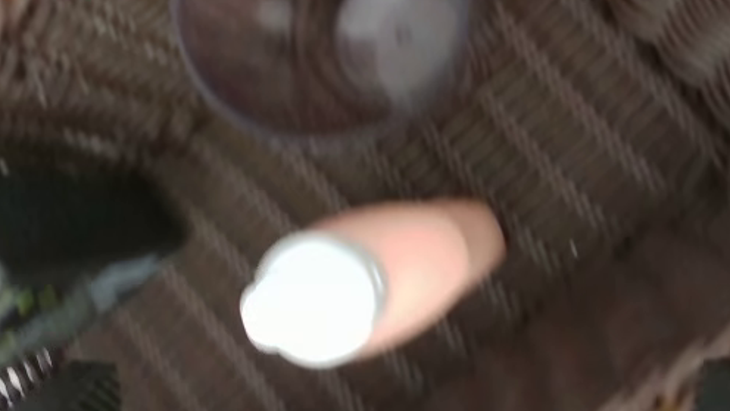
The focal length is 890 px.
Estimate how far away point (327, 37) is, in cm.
29.7
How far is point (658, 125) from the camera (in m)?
0.276
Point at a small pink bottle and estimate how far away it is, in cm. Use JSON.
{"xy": [346, 287], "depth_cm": 18.6}
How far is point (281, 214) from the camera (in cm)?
30.4
